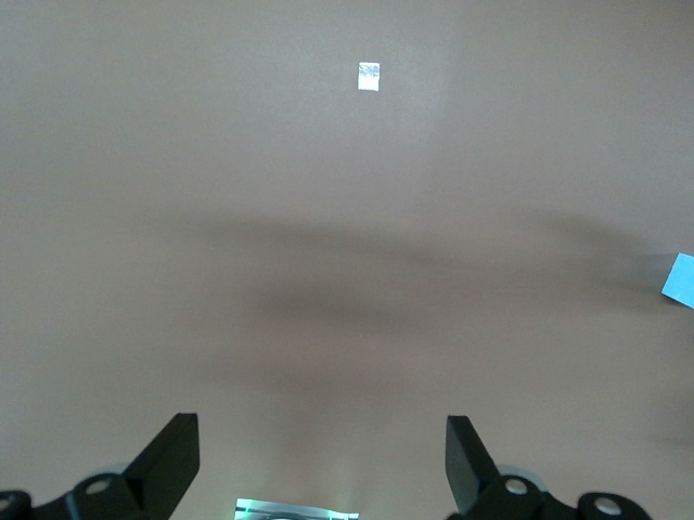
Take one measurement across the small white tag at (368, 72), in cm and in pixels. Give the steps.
Real span ≈ 3.0 cm
Edge pixels: (368, 63), (368, 90)
Span in pixels = 90 − 63 = 27 px
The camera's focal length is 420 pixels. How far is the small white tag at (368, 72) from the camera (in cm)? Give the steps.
Distance from the camera = focal length × real span ÷ span in pixels = 420 × 3.0 ÷ 27 = 46.7 cm
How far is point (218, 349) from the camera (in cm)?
59.9
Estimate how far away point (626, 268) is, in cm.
57.0
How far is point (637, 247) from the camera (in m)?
0.56
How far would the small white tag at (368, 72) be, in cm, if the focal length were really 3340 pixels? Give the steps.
Distance from the camera = focal length × real span ÷ span in pixels = 3340 × 3.0 ÷ 27 = 371.1 cm
